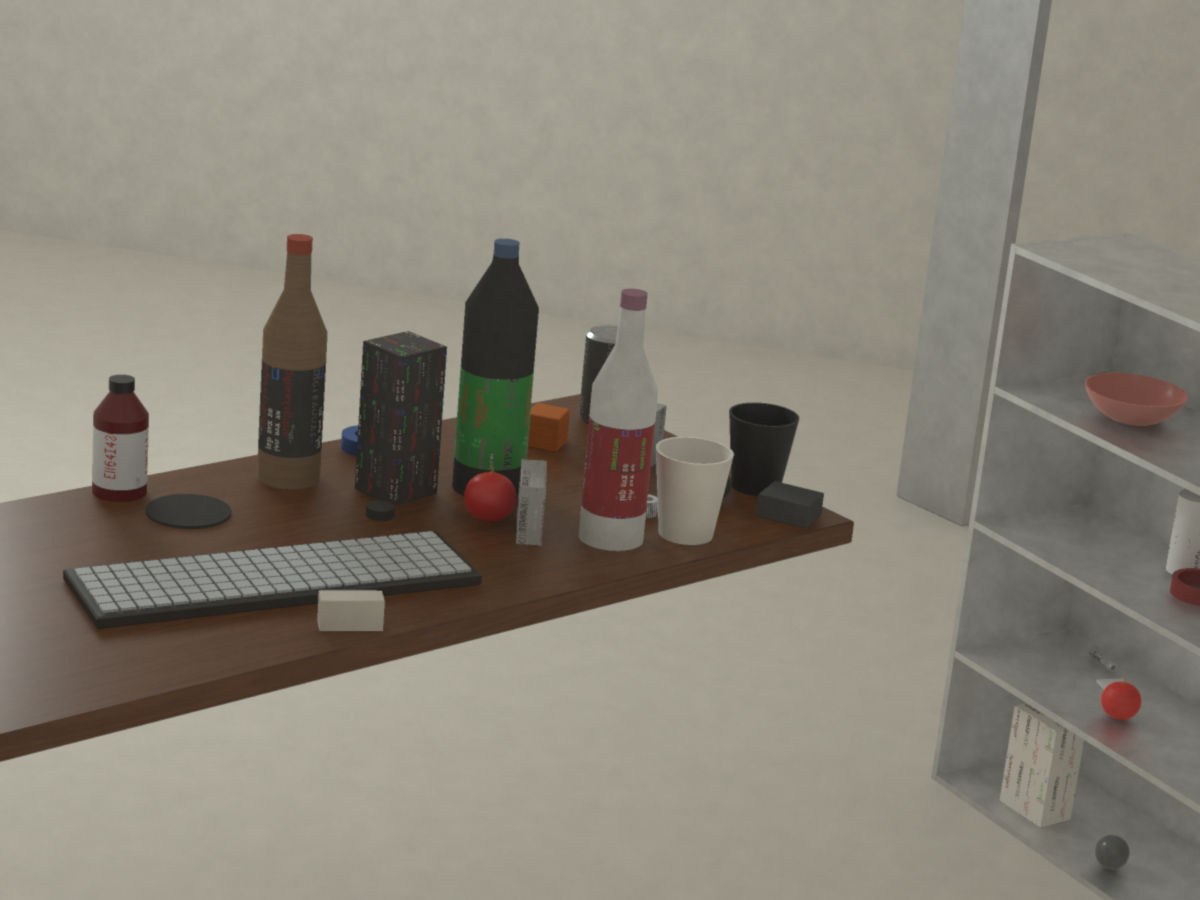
Let me know the depth of the bottle at pixel <620, 437>. I need it in meters.
=> About 2.85 m.
Who is nearer to the camera, the spot at <590, 289> or the box at pixel <790, 504>?
=> The box at pixel <790, 504>.
Which object has the greater depth, the block at pixel <350, 611> or the spot at <489, 735>?
=> The spot at <489, 735>.
Depth reading at the spot at <277, 318> in meters?
=> About 2.93 m.
Which object lies further away from the lens, the spot at <373, 460> or the spot at <1154, 29>?
=> The spot at <1154, 29>.
Judging from the image, how far is the keyboard at pixel <265, 578> from the bottle at pixel <620, 437> in meters?
=> About 0.44 m.
Judging by depth only, is the spot at <1018, 870> nearer to the viewer than the spot at <425, 486>? (yes/no)
=> No.
